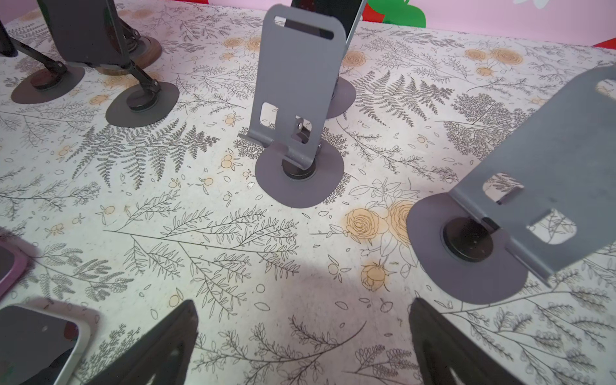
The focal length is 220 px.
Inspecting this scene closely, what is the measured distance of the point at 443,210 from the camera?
0.19 meters

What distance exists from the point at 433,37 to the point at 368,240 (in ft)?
1.11

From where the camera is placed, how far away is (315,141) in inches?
5.86

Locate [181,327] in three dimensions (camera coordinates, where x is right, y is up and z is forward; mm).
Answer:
(-49, -48, 84)

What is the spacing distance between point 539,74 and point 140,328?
495 millimetres

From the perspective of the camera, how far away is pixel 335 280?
16.3 centimetres

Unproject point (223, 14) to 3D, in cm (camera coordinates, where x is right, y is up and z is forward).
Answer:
(-15.5, 30.6, 38.9)

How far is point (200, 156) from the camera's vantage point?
0.22 m

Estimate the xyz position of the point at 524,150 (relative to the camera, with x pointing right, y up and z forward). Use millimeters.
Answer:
(112, 21, 115)

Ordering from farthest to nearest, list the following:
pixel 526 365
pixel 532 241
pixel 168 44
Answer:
pixel 168 44 > pixel 526 365 > pixel 532 241

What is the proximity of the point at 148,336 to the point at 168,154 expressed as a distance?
196 millimetres

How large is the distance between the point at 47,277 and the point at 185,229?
10.3cm

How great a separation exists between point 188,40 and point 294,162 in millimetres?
344

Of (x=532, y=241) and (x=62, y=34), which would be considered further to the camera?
(x=62, y=34)

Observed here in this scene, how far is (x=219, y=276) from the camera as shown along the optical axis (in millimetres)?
165

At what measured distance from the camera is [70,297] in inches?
6.21

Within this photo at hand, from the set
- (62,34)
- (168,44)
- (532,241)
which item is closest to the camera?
(532,241)

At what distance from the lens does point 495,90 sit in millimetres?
271

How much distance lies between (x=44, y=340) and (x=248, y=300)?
0.428 ft

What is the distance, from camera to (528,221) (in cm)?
11.7

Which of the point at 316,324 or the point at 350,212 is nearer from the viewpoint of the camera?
the point at 316,324

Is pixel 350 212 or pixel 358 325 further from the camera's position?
pixel 350 212

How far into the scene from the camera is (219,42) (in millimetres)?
338
